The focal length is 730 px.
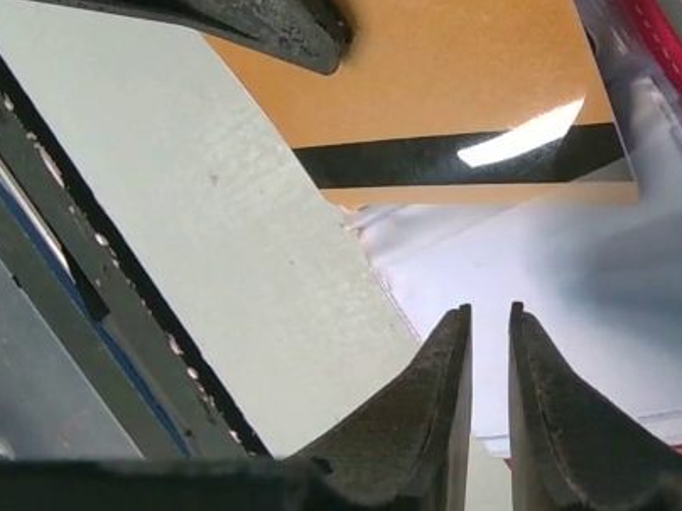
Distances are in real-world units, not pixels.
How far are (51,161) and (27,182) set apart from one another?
0.110 ft

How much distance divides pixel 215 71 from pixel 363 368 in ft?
0.325

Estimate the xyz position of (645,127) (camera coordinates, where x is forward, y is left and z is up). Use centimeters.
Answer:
(11.8, -5.2, 2.2)

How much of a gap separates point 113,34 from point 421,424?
19.1cm

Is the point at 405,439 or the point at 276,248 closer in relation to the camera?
the point at 405,439

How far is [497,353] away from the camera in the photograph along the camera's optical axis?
16.8cm

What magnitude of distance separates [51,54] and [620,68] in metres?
0.218

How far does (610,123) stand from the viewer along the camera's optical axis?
11.8 cm

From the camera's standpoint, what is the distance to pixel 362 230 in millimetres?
183

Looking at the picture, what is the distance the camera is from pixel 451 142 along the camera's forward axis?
14.3 centimetres

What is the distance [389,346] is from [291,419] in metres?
0.086

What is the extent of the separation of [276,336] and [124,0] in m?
0.148

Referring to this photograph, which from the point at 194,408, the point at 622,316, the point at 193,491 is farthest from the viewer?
the point at 194,408

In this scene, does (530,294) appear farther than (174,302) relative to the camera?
No

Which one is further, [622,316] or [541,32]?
[622,316]

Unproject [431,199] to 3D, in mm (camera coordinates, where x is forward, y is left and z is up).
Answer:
(158, -20, 12)

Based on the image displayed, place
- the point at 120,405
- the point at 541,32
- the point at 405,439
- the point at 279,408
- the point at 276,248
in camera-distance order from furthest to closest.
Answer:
the point at 120,405 > the point at 279,408 > the point at 276,248 > the point at 541,32 > the point at 405,439

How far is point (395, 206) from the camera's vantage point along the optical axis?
0.166m

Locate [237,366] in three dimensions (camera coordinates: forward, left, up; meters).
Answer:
(0.301, 0.039, -0.044)

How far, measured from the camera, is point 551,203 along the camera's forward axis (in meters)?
0.137

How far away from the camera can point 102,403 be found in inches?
17.07

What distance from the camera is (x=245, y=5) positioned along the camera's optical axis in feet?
0.440

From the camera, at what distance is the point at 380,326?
218 mm
